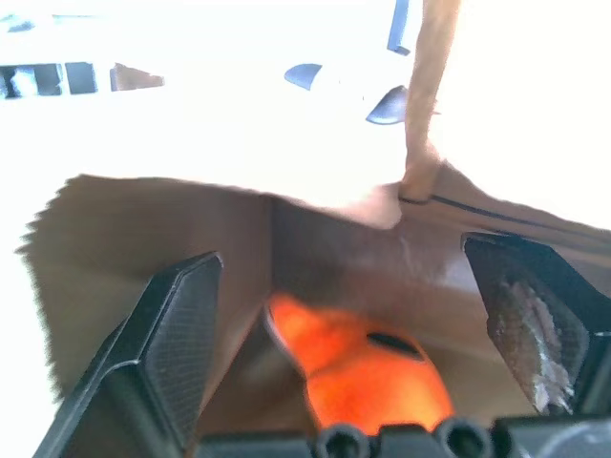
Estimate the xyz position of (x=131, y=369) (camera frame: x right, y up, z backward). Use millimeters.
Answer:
(-28, -23, -62)

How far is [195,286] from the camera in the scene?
0.083m

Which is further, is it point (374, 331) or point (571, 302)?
point (374, 331)

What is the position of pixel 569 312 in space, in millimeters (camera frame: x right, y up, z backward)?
(46, -14, -64)

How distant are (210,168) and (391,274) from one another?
12.0 cm

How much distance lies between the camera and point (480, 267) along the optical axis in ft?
0.302

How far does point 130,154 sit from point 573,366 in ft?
0.268

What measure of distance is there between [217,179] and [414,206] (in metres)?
0.034

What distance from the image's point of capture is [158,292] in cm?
7.4

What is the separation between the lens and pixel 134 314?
0.233ft

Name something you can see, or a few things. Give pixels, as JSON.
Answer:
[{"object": "orange plush toy", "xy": [368, 366]}]

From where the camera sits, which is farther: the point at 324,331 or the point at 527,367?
the point at 324,331

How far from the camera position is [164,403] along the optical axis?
0.068 m

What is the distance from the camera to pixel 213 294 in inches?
3.72

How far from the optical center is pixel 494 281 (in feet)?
0.285

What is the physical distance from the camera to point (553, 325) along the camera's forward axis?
69mm

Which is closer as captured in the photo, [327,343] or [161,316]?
[161,316]
